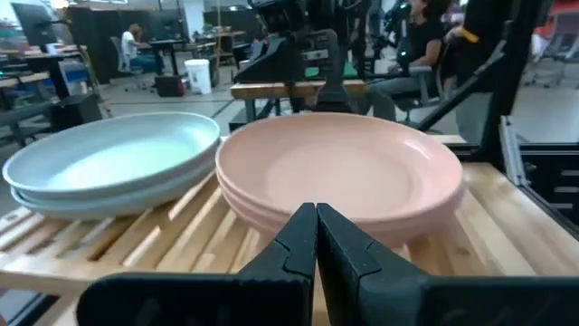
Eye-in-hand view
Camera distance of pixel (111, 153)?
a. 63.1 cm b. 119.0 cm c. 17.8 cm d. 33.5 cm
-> d
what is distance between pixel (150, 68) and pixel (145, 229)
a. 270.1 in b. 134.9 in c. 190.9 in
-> c
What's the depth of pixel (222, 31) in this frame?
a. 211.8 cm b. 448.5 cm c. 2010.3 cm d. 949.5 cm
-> b
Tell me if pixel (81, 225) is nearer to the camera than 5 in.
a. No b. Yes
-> a
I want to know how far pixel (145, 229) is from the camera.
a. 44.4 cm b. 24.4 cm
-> b
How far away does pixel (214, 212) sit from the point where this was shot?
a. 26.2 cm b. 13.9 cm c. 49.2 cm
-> a
